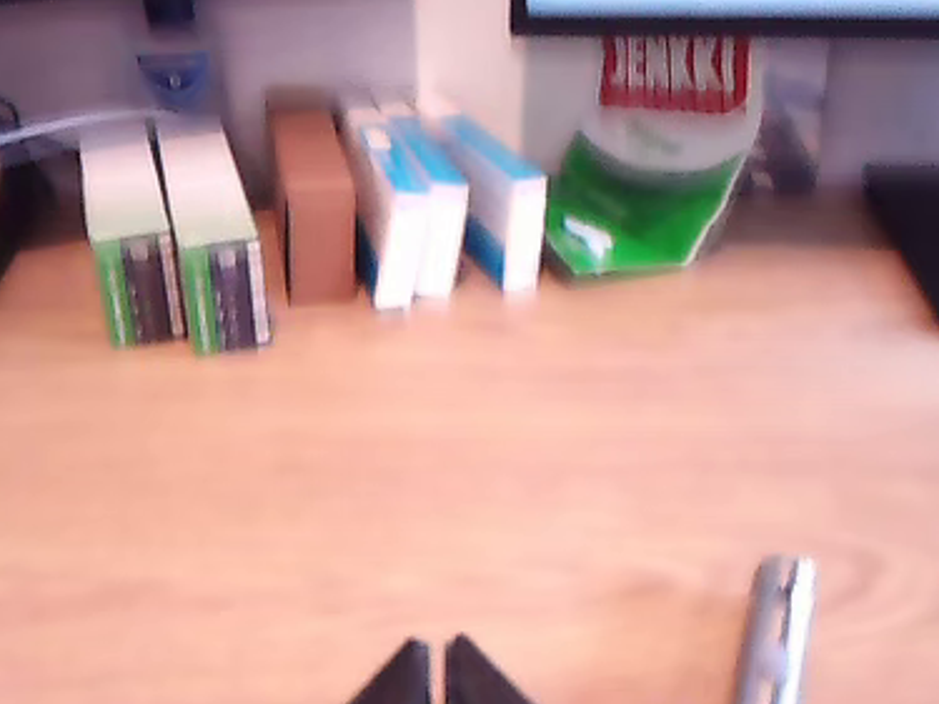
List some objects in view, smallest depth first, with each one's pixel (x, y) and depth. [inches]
- green and white box: [126, 221], 17.6 in
- green and white box: [211, 219], 17.7 in
- blue and white box: [394, 194], 18.5 in
- brown box: [314, 179], 18.7 in
- blue and white box: [507, 194], 19.1 in
- blue and white box: [439, 269], 19.4 in
- green and white bag: [644, 184], 21.9 in

